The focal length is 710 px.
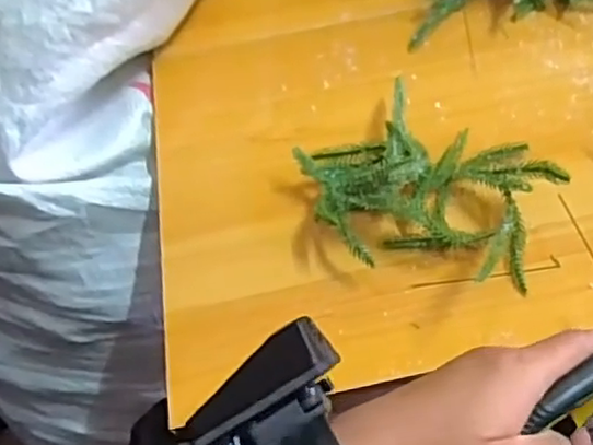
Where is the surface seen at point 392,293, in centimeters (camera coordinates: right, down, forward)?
(6.3, 4.6, 45.2)

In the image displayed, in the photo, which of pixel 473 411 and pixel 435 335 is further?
pixel 435 335

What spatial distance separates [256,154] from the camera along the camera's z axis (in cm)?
52.6

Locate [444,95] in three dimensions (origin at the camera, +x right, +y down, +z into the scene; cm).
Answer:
(11.0, -9.2, 51.6)

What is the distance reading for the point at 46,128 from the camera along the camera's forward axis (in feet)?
1.770

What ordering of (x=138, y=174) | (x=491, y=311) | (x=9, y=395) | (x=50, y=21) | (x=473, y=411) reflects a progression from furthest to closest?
(x=9, y=395) > (x=138, y=174) > (x=50, y=21) > (x=491, y=311) > (x=473, y=411)

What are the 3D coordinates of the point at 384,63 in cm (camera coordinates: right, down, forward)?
(7.0, -11.9, 54.6)

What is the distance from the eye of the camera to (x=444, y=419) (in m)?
0.281

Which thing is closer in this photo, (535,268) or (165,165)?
(535,268)

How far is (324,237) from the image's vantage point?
0.487m

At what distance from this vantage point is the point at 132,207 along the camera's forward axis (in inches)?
22.07

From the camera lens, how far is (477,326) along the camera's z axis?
427mm

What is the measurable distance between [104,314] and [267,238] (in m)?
0.172

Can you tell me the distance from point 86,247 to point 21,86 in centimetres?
12.1

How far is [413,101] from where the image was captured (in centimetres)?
51.9

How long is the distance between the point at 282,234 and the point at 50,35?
18.7cm

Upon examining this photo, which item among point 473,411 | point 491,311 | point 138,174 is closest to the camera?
point 473,411

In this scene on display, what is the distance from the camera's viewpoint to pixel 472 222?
1.529 ft

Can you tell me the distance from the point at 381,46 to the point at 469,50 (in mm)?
68

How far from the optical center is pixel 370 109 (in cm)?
52.9

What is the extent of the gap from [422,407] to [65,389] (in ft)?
1.538

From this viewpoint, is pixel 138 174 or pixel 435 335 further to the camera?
pixel 138 174

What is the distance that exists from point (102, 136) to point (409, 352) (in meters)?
0.288
